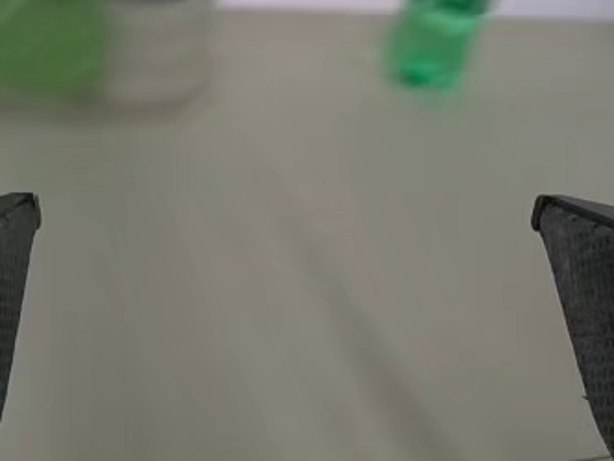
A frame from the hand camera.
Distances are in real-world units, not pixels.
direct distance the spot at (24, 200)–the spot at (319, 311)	0.288 m
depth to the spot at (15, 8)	0.391 m
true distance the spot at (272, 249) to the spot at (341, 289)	0.043 m
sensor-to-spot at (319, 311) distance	0.378 m
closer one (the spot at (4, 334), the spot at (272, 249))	the spot at (4, 334)
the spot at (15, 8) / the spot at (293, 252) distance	0.210 m
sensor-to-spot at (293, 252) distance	0.404 m
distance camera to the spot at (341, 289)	0.392 m
